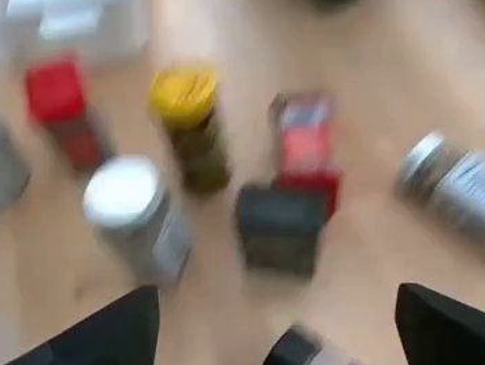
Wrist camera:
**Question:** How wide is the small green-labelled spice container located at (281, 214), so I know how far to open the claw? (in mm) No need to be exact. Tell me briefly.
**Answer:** Around 53 millimetres, I'd say.

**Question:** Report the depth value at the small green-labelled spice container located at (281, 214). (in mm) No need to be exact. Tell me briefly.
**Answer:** Around 284 millimetres.

